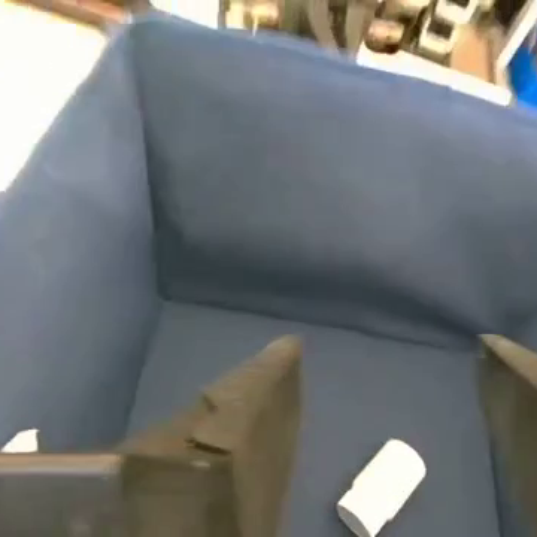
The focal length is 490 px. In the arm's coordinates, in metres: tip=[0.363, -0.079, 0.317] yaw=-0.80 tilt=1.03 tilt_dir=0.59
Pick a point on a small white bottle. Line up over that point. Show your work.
Small white bottle: at (384, 487)
Spot straight below the gripper: below the image
Error right in the image ≈ 0.115 m
Error up in the image ≈ 0.043 m
Image right, in the arm's axes = (cos(yaw), sin(yaw)) = (cos(-0.80), sin(-0.80)) = (0.697, -0.717)
Image up, in the arm's axes = (-sin(yaw), cos(yaw)) = (0.717, 0.697)
Move = error right × image right + error up × image up = 0.115 × (0.697, -0.717) + 0.043 × (0.717, 0.697) = (0.111, -0.052) m
New position = tip + move = (0.363, -0.079) + (0.111, -0.052) = (0.474, -0.131) m
Distance to move = √(0.111² + (-0.052)²) = 0.123 m
Lined up already (within 0.02 m)? 0.123 ≥ 0.02, so no
